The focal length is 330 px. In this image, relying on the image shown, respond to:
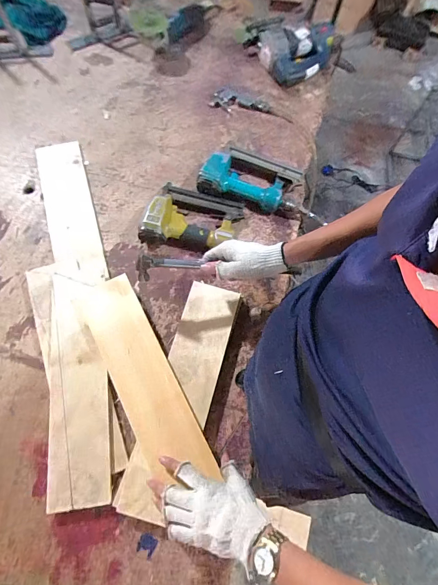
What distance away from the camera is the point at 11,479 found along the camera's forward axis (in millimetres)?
529

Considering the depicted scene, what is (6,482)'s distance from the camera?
0.527 meters

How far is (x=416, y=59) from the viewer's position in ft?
5.646

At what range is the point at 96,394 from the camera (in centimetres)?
56.7

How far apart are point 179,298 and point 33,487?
396 millimetres

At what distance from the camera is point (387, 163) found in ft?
5.418

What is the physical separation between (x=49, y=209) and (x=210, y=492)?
64.3 centimetres

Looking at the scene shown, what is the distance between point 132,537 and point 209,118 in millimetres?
878

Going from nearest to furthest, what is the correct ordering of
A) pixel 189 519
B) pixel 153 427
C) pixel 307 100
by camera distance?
pixel 189 519
pixel 153 427
pixel 307 100

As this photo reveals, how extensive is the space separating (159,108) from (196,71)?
0.487 ft

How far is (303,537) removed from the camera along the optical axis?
46.04 inches

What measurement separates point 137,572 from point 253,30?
1163 mm

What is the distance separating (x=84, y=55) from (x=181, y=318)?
799mm

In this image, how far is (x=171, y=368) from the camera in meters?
0.572

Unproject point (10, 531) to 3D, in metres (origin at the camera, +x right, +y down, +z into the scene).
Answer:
(-0.319, 0.365, 0.501)

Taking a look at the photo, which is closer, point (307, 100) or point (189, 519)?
point (189, 519)

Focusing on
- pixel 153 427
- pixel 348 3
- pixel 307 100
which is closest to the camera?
pixel 153 427

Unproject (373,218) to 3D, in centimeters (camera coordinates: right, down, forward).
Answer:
(22.4, -10.7, 47.5)

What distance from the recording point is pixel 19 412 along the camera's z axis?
567 mm

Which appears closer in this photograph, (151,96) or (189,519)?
(189,519)

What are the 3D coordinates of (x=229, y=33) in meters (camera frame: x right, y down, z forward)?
(0.029, -0.697, 0.883)

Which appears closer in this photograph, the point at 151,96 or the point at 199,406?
the point at 199,406

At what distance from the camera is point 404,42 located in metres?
1.708
